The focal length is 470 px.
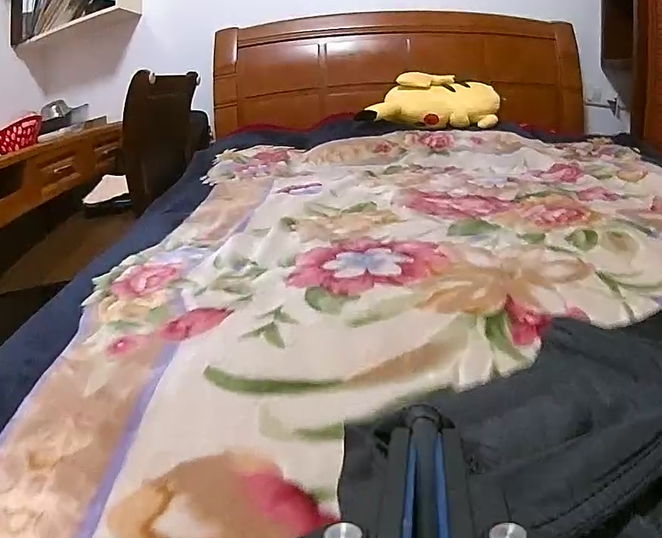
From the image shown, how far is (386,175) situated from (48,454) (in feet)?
3.264

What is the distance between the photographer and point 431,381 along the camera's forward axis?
365 mm

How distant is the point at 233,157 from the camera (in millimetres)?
1451

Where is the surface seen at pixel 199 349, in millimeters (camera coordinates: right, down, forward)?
(-133, 77, 452)

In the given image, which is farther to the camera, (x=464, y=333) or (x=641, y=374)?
(x=464, y=333)

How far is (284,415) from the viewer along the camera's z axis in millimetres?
343

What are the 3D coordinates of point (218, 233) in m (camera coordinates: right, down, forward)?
(-0.206, -0.066, 0.838)

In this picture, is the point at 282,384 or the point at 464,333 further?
the point at 464,333

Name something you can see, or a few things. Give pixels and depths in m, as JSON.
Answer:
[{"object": "chair", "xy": [158, 137], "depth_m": 1.189}, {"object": "floral blanket", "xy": [295, 304], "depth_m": 0.523}, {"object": "yellow plush toy", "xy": [440, 103], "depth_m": 1.505}, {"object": "wooden headboard", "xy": [394, 61], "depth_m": 1.675}]

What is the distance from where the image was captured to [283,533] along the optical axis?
24.0 cm

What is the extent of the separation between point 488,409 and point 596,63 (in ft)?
6.772

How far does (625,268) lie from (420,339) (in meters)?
0.323

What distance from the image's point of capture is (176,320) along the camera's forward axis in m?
0.522

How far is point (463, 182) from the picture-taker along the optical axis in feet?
3.508

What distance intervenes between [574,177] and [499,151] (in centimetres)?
33.6

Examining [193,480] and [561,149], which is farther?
[561,149]

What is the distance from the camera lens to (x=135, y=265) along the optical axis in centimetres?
71.7

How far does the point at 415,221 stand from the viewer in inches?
30.51
